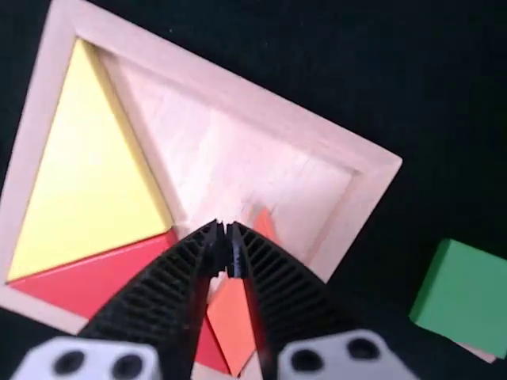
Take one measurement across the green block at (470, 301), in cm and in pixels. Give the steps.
True size ≈ 3.5 cm
Endpoints: (454, 341), (491, 254)
Size in pixels = √((491 - 454)² + (341 - 254)²) = 95 px
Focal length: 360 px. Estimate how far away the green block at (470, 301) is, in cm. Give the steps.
Depth = focal length · true size / size in pixels = 360 · 3.5 / 95 = 13.3 cm
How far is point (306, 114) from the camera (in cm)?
12.6
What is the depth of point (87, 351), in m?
0.07
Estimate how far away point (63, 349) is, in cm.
7.4
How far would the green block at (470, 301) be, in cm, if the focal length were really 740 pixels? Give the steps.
Depth = focal length · true size / size in pixels = 740 · 3.5 / 95 = 27.3 cm
